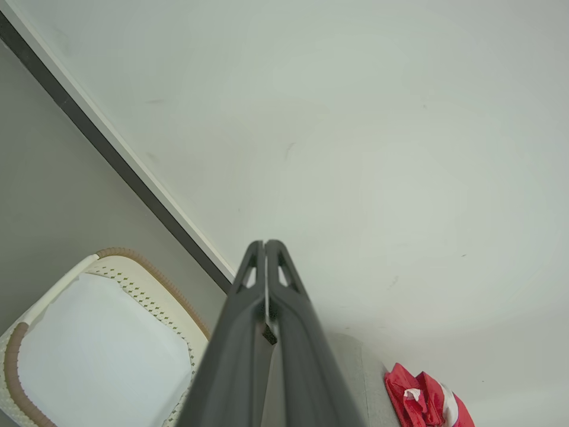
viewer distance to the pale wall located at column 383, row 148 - 574 millimetres
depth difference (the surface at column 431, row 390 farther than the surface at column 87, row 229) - 102 millimetres
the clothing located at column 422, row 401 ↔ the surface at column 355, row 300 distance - 268 millimetres
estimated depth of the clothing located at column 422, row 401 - 606 millimetres
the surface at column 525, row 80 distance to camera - 494 millimetres
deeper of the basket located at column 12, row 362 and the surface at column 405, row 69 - the surface at column 405, row 69
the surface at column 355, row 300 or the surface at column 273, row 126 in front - the surface at column 273, row 126
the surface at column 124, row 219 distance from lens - 616 millimetres
